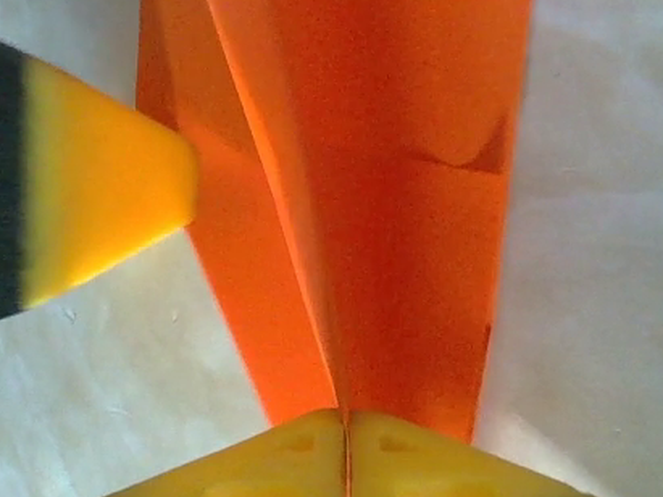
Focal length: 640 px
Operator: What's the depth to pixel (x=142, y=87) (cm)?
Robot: 14.7 cm
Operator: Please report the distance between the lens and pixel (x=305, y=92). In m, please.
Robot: 0.115 m
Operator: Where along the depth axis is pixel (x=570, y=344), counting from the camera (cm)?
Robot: 9.7 cm
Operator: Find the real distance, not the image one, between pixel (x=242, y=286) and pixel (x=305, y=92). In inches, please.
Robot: 1.8 in
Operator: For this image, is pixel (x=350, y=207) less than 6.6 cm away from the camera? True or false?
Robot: False
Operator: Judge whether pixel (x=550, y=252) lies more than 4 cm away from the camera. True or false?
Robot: True
